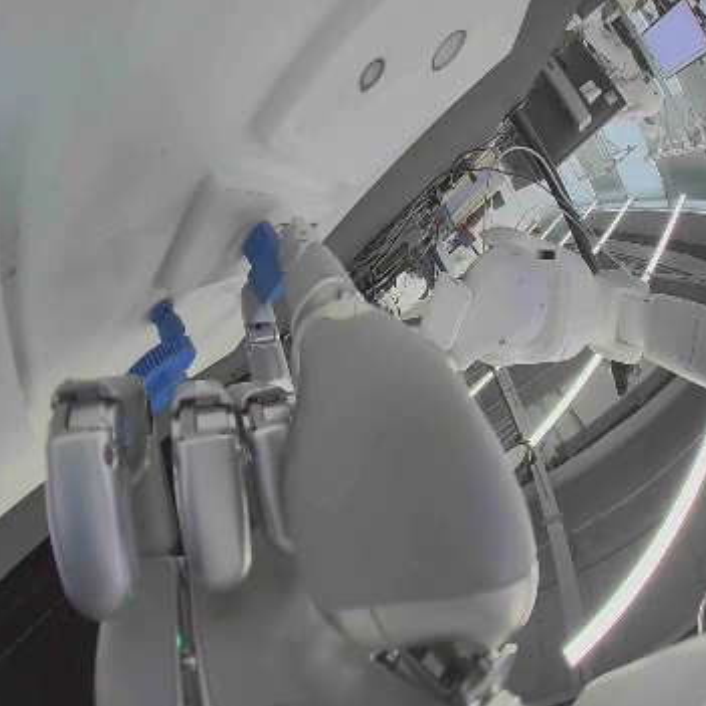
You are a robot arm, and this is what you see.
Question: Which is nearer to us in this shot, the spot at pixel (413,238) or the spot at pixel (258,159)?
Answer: spot at pixel (258,159)

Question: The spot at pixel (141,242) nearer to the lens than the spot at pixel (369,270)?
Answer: yes

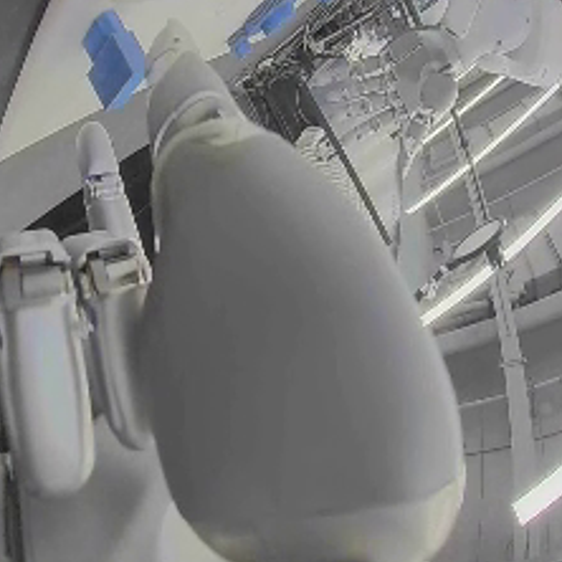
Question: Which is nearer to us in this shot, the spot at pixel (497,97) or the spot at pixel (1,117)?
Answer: spot at pixel (1,117)

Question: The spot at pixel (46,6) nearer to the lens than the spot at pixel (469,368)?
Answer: yes

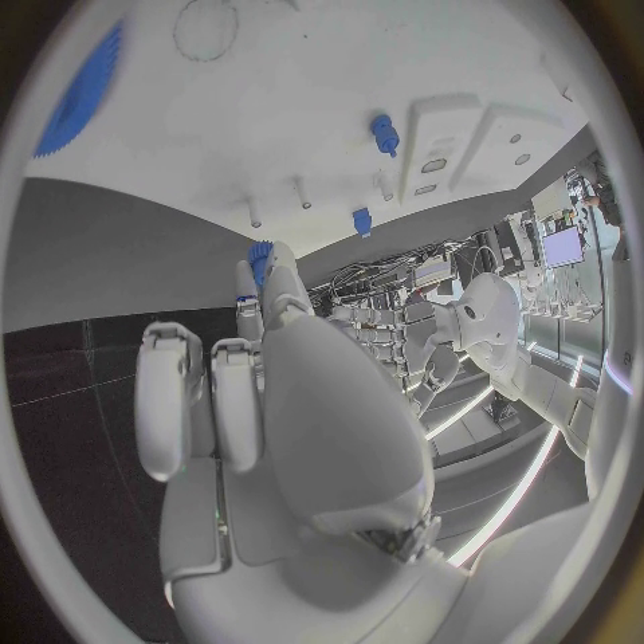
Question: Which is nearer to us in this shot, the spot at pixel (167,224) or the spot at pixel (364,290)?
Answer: spot at pixel (167,224)

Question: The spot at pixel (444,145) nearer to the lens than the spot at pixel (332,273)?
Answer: yes

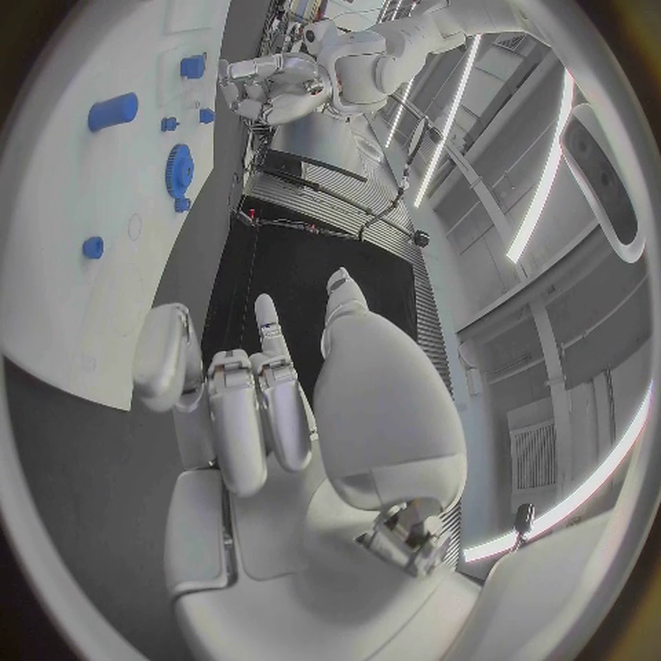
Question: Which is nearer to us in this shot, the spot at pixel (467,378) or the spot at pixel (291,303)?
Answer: spot at pixel (291,303)

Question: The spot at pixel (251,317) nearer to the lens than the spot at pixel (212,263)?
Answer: no

